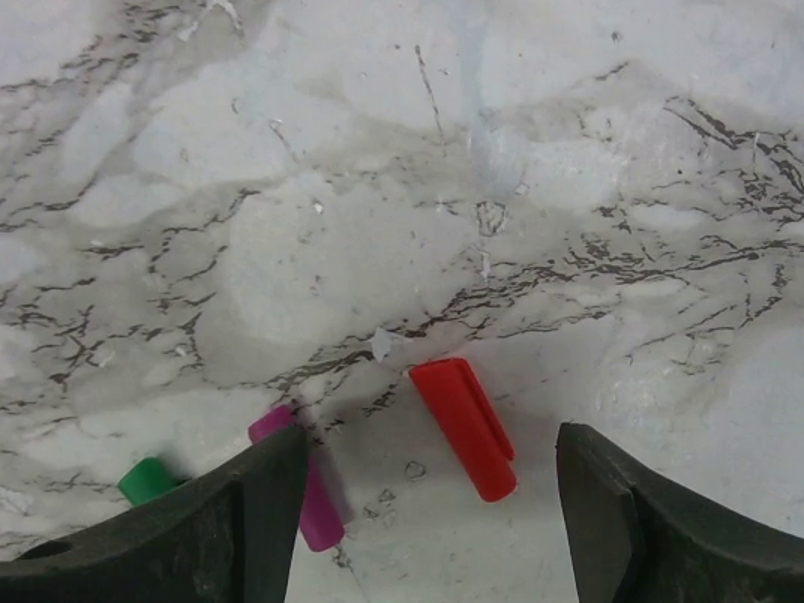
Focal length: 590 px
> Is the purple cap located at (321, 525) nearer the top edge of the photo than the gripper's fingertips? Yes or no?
no
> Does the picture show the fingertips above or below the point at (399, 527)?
above
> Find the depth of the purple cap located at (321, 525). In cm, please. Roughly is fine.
approximately 16 centimetres
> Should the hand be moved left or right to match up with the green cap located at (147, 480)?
left
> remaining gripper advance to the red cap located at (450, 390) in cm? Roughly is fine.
approximately 1 centimetre
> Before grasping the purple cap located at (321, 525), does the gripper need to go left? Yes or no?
yes
